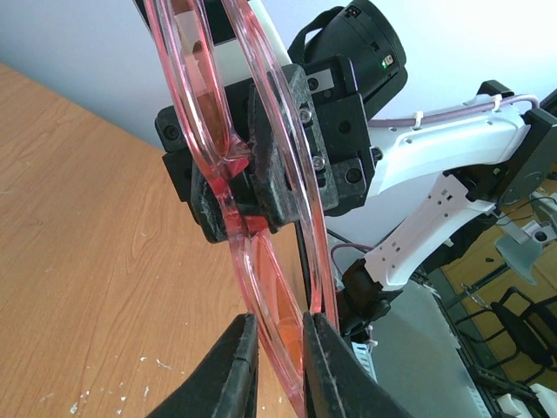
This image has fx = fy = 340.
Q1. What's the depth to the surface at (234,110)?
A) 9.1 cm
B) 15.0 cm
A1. B

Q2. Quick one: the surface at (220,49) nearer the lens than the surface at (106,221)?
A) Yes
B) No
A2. A

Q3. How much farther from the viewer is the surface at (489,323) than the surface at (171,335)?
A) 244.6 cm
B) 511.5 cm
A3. A

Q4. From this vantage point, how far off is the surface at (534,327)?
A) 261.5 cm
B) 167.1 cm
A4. A

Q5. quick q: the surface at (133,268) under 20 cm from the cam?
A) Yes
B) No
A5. B

